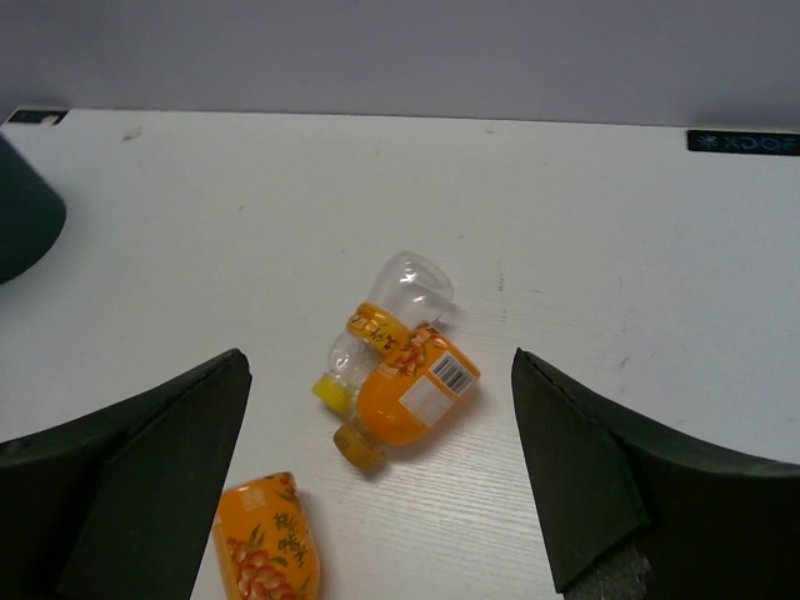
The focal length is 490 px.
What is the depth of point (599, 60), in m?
0.488
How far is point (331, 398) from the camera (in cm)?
39.6
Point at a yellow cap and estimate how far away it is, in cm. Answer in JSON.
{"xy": [359, 446], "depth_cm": 36.5}
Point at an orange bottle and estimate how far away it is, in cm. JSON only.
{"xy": [426, 375], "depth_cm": 35.2}
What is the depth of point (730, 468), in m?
0.063
